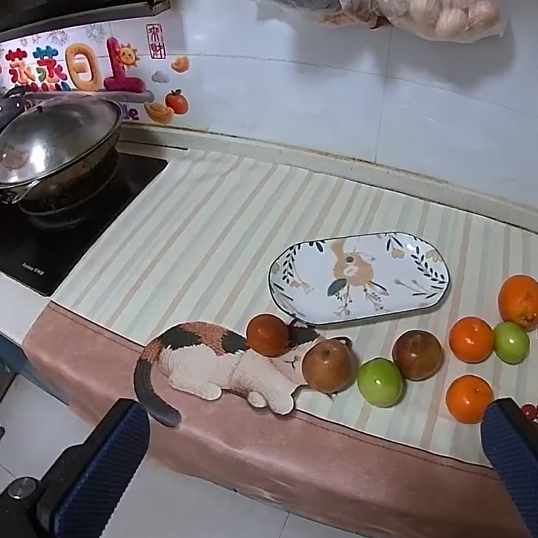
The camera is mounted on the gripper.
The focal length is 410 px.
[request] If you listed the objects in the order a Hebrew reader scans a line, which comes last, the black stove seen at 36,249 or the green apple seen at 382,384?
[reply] the black stove
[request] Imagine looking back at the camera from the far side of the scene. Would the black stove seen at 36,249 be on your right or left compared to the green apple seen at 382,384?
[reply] right
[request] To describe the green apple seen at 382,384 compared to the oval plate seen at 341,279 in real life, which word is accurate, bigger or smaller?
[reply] smaller
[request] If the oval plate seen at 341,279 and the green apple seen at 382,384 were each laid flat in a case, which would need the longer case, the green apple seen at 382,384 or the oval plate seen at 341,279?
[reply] the oval plate
